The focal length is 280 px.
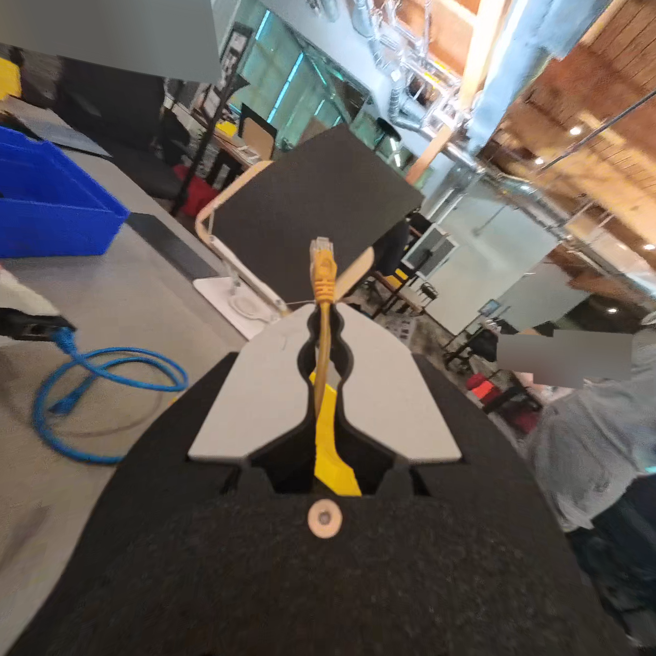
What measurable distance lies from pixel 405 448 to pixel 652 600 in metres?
3.66

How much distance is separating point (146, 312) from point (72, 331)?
21.0 cm

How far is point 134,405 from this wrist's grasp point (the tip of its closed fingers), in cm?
35.1

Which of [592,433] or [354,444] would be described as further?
[592,433]

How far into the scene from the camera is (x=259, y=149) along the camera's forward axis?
264.4 centimetres

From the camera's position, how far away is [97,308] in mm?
432

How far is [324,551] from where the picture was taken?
4.5 centimetres

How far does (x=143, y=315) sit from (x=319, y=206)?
15.87 inches

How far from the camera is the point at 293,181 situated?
602mm

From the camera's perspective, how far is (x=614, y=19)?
2.42 meters

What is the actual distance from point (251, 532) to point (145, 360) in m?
0.45

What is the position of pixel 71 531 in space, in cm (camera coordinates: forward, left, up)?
(24.7, 23.1, -18.3)

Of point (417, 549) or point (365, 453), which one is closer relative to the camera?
point (417, 549)

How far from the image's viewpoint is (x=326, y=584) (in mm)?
42

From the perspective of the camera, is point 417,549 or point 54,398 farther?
point 54,398

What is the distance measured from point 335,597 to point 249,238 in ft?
1.93

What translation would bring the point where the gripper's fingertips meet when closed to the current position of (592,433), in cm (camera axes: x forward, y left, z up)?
(32.4, -45.0, -18.8)

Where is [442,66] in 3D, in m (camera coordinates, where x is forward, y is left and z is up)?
(3.937, -1.644, 3.736)

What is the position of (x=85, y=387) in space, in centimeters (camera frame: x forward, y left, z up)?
(33.4, 29.4, -7.2)

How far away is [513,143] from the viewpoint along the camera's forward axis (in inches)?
183.43

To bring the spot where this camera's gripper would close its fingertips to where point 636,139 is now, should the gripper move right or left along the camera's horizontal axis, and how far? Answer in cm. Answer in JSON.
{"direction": "right", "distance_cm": 319.1}

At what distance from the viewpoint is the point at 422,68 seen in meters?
3.99

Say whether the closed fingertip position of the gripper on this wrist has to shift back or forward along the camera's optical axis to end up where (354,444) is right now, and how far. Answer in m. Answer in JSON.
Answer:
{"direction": "back", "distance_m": 0.074}

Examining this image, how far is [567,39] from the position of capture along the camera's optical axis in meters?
1.81

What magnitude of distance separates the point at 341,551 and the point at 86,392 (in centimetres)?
41.8

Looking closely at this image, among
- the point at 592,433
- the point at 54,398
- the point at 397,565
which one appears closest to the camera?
the point at 397,565

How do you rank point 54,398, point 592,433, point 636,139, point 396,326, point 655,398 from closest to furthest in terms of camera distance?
point 54,398 → point 655,398 → point 592,433 → point 396,326 → point 636,139
